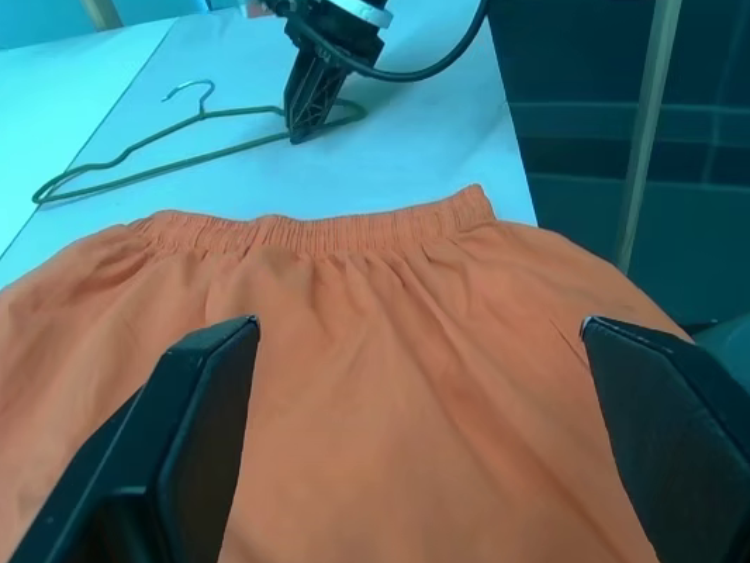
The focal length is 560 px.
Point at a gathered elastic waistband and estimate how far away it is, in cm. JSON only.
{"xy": [460, 213], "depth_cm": 31.3}
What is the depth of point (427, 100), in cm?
44.0
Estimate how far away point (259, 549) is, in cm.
19.7
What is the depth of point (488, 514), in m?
0.198
